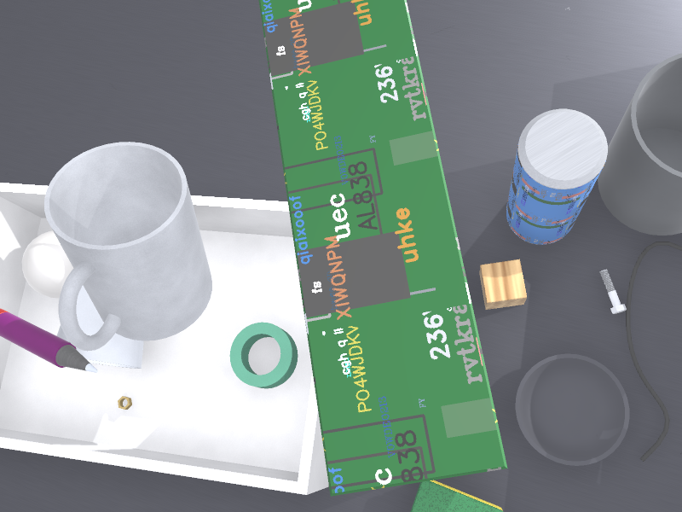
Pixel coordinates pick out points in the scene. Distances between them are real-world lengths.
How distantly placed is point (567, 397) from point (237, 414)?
253mm

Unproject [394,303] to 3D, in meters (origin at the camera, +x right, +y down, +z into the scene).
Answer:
(0.018, 0.016, 0.230)

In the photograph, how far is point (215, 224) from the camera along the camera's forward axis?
0.561 meters

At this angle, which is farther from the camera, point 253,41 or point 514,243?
point 253,41

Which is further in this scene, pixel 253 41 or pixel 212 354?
pixel 253 41

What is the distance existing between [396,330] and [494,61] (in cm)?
41.9

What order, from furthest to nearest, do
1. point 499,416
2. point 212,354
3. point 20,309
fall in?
point 20,309 → point 212,354 → point 499,416

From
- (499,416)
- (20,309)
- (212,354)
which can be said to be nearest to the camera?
(499,416)

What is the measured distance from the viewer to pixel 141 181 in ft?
1.554

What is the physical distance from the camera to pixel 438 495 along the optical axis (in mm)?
477

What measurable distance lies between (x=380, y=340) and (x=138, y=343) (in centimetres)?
35.3

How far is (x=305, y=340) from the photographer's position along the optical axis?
1.794ft

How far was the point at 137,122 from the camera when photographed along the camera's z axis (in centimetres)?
62.9

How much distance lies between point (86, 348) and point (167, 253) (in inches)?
3.27

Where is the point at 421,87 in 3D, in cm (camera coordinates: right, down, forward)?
(2.9, -6.1, 24.8)

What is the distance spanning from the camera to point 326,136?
0.820 feet

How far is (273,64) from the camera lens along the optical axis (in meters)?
0.261

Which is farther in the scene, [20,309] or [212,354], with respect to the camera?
[20,309]

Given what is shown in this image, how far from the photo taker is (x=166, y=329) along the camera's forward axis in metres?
0.484

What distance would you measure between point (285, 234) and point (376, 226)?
33.2 cm

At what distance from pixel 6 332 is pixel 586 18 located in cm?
53.2

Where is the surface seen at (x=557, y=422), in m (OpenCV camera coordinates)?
(0.158, 0.122, 0.498)

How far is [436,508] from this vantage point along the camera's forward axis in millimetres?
475
